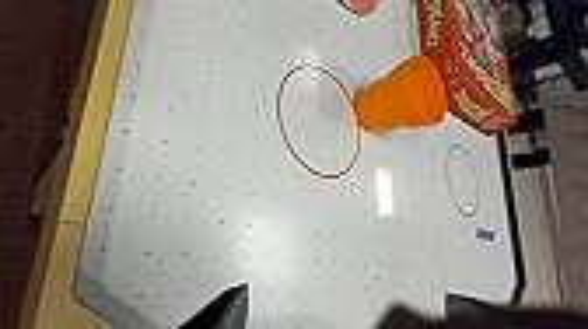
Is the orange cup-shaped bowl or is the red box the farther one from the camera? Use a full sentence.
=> Between the orange cup-shaped bowl and the red box, the object deeper in the scene is the red box.
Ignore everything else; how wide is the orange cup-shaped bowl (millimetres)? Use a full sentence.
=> The real width of the orange cup-shaped bowl is roughly 59 millimetres.
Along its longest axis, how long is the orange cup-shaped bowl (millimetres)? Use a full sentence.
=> Measured along its longest side, the orange cup-shaped bowl is about 98 millimetres.
